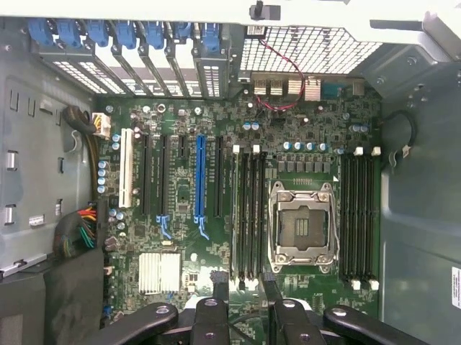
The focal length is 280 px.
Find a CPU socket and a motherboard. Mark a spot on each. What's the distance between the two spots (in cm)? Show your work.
CPU socket: pixel (303, 235), depth: about 32.0 cm
Motherboard: pixel (202, 175), depth: about 31.4 cm
Offset across the image: about 13.2 cm
Depth offset = 32.0 - 31.4 = 0.6 cm
Distance = sqrt(offset across the image^2 + depth offset^2) = sqrt(13.2^2 + 0.6^2) = 13.2 cm
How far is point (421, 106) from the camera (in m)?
0.263
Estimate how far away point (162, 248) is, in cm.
31.8
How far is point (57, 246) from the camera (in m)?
0.246
